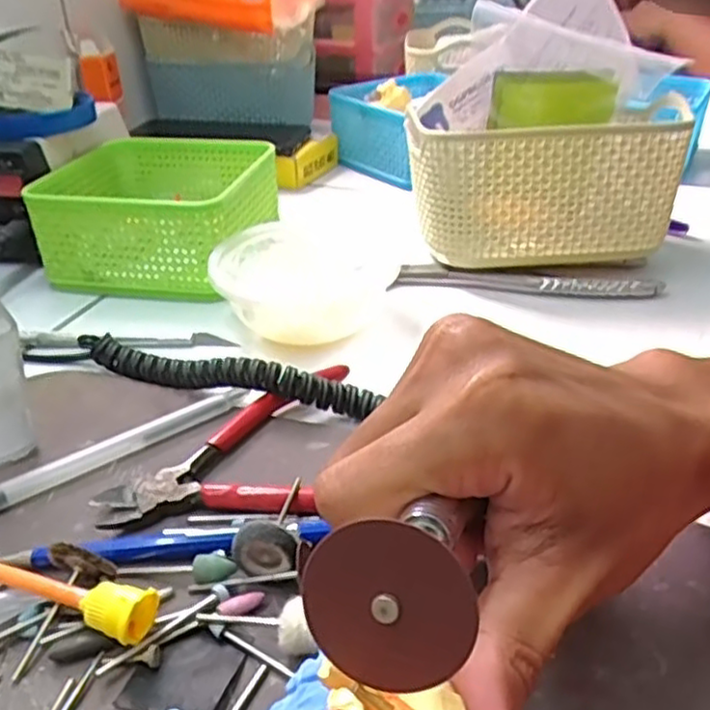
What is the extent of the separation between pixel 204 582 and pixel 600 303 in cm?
29.0

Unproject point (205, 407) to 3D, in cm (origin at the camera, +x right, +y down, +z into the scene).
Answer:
(-7.0, 2.5, 33.5)

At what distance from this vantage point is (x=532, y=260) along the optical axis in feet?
1.43

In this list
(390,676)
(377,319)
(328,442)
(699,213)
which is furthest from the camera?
(699,213)

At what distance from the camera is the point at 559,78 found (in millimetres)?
420

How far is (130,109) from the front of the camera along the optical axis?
693mm

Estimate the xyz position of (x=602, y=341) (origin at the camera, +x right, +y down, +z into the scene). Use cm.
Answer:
(14.1, -0.8, 40.4)

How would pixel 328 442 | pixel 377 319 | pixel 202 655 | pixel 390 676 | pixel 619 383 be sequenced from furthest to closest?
pixel 377 319 → pixel 328 442 → pixel 202 655 → pixel 619 383 → pixel 390 676

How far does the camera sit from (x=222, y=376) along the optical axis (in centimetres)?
33.8

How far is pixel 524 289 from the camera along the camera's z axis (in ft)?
1.43

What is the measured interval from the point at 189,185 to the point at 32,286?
0.14 meters

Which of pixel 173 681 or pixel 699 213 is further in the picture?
pixel 699 213

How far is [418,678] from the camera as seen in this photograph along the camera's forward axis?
0.13m

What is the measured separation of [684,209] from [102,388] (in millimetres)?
512

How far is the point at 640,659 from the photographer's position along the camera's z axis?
0.23 meters

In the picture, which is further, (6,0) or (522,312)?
(6,0)

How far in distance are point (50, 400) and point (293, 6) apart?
16.85 inches

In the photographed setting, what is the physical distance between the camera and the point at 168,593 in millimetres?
247

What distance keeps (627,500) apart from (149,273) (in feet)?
1.09

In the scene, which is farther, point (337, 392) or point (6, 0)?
point (6, 0)

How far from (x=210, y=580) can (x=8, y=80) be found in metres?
0.35

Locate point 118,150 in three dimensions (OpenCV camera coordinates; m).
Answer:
(-0.173, -0.150, 0.519)

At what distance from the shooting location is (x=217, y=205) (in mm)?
411
